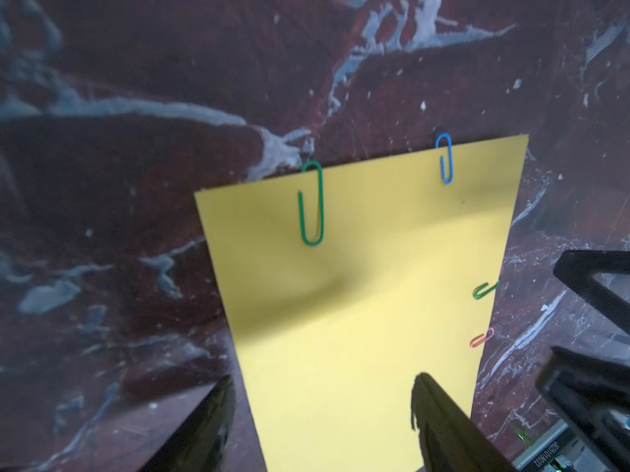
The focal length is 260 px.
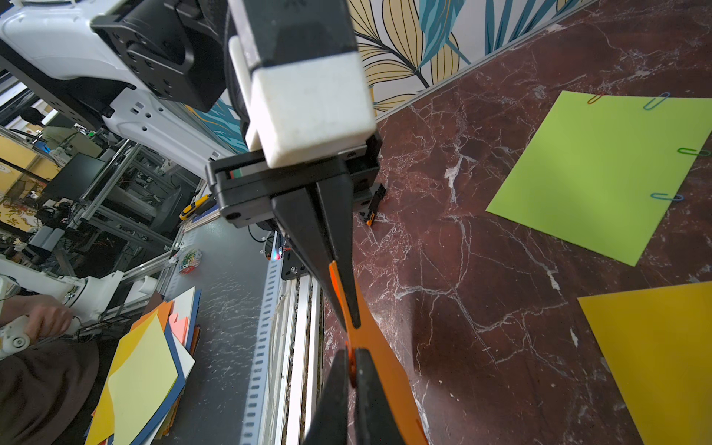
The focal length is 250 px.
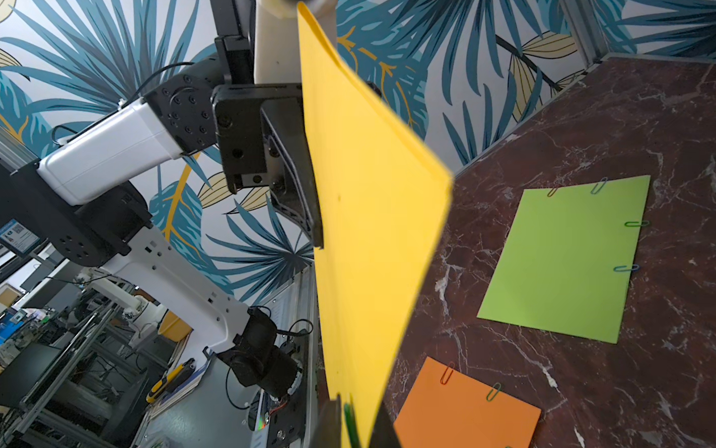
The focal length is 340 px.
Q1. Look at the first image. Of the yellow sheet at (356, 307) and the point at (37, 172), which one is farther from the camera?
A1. The yellow sheet at (356, 307).

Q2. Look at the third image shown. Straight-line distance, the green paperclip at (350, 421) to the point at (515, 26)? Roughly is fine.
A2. 77 cm.

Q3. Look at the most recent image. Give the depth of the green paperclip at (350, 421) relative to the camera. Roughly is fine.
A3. 8 cm.

